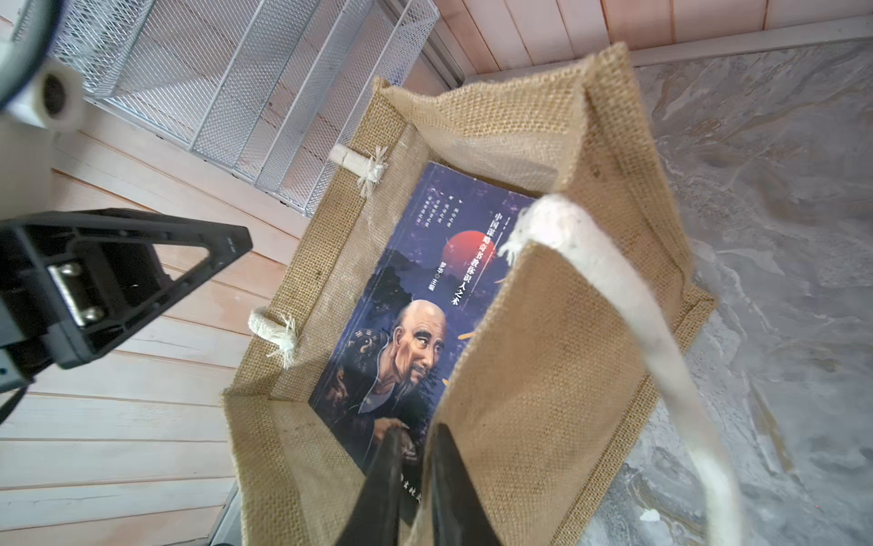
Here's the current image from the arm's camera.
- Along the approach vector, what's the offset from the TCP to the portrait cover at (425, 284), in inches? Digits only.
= 4.6
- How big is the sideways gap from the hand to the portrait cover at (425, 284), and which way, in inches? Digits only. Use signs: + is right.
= 0.1
